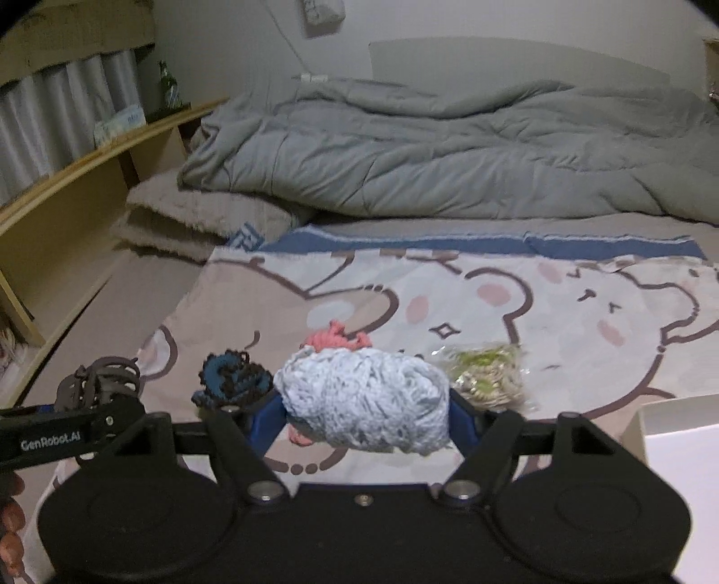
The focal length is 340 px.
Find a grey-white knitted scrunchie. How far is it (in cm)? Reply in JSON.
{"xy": [375, 400], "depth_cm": 11.3}
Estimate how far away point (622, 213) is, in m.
0.551
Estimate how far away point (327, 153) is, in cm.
62.0
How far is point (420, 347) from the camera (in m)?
0.372
